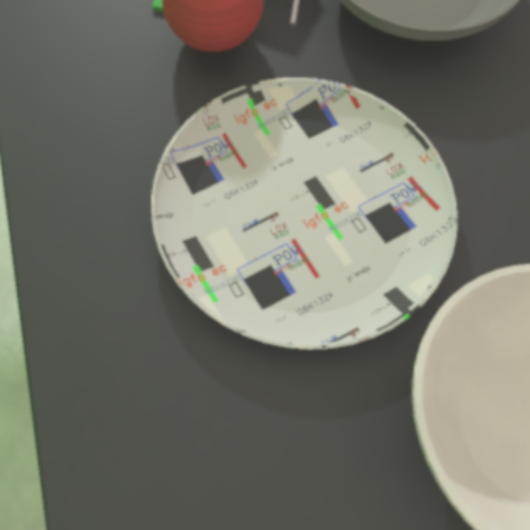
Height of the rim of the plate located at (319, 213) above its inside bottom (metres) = 0.01
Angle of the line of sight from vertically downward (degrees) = 23
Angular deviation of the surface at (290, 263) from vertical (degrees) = 90
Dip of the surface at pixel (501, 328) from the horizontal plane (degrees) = 44
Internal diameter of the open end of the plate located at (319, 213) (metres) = 0.15
